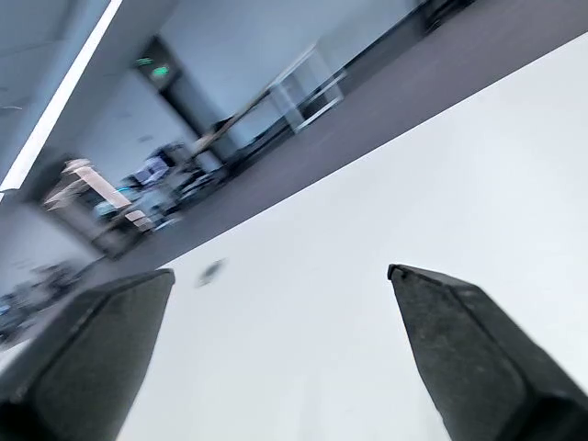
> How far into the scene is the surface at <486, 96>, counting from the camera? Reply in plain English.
The z-distance from the camera to the surface at <486, 96> is 13.9 in.
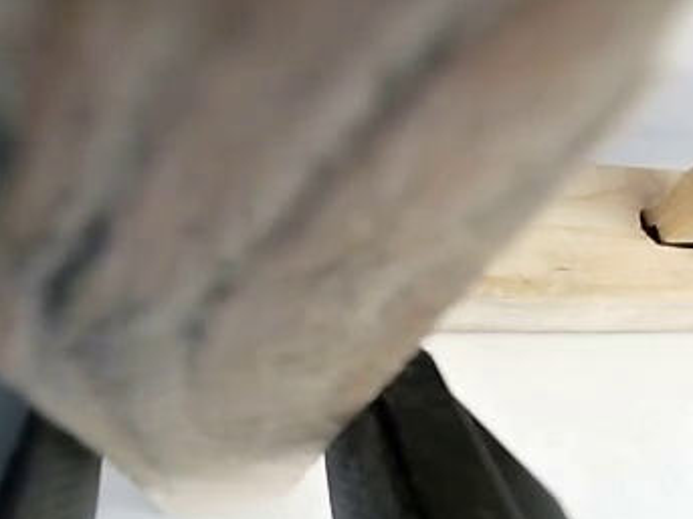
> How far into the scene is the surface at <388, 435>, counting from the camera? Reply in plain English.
The z-distance from the camera to the surface at <388, 435> is 2.7 in.
